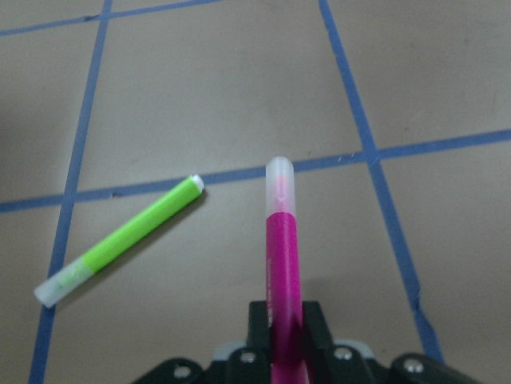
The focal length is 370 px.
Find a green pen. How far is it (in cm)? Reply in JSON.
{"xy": [187, 191], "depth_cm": 27.3}
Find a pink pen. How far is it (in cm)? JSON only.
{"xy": [283, 271], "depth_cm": 16.6}
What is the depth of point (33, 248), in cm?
27.8
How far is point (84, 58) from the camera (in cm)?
39.0
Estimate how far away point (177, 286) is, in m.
0.250
